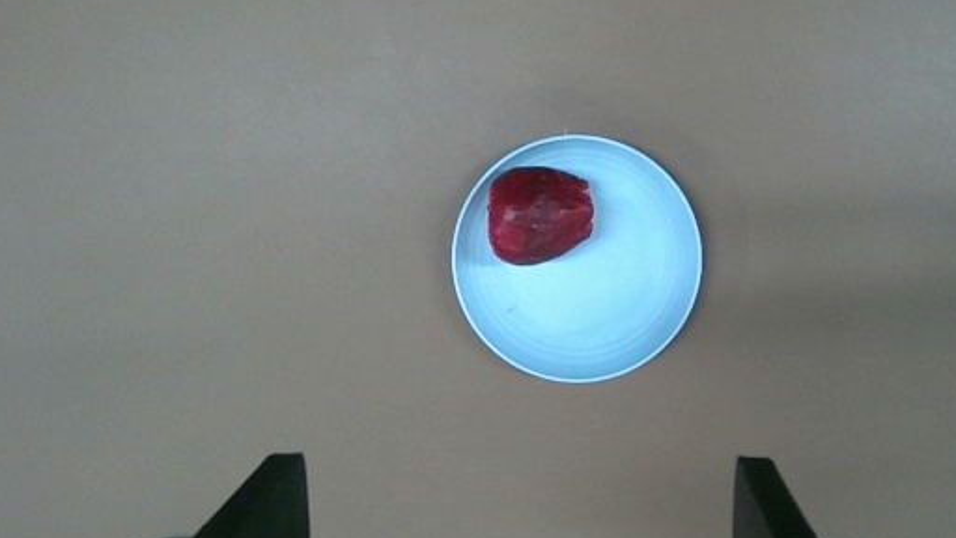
The physical width of the blue plate located at (583, 316) comes out to 19.8cm.
The span of the maroon apple located at (542, 208) from edge to edge is 7.3cm.
Between the maroon apple located at (542, 208) and the blue plate located at (583, 316), the distance is 13.4cm.
